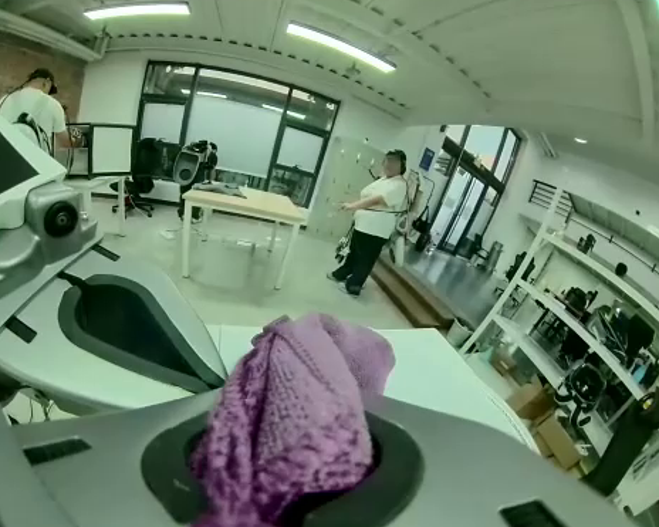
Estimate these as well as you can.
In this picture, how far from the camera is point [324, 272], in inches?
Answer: 112.3 inches
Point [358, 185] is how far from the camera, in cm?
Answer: 373.7 centimetres
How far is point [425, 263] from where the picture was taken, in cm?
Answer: 424.2 centimetres
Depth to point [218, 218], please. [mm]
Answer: 3267 millimetres
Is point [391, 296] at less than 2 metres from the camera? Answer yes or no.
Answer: no
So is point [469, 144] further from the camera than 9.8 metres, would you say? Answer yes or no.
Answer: no
